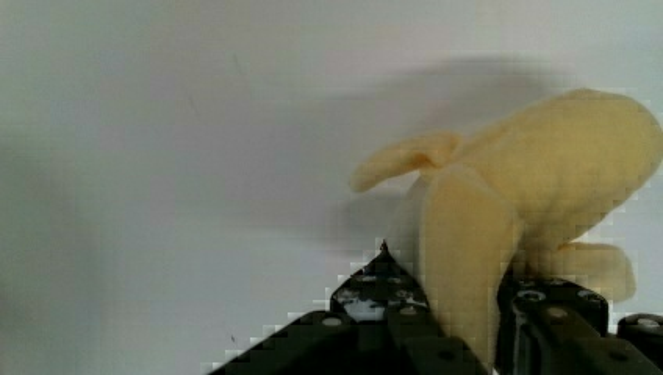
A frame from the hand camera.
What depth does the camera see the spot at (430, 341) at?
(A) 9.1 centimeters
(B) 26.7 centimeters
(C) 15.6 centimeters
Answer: A
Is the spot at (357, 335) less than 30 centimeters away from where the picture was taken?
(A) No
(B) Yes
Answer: B
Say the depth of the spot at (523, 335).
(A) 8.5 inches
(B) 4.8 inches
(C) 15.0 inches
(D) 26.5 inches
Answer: B
